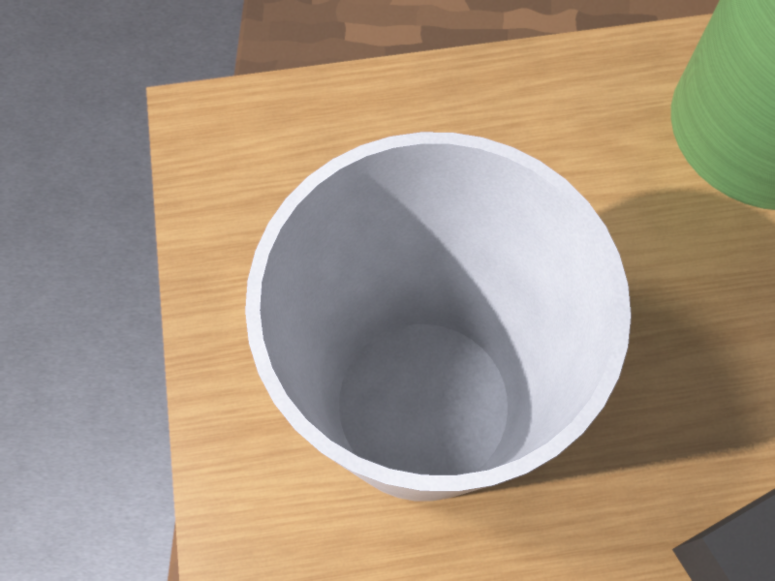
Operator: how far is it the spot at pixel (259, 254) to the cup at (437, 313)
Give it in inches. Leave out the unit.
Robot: 3.6
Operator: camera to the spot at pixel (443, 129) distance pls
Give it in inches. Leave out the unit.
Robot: 12.3
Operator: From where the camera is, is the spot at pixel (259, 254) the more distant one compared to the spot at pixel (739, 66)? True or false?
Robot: False
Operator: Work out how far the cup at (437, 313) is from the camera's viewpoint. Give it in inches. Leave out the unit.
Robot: 10.8
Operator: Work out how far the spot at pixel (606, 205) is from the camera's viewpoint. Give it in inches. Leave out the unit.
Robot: 11.8
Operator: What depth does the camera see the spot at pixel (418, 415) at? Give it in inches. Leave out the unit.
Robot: 10.7
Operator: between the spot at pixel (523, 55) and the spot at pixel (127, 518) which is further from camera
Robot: spot at pixel (127, 518)
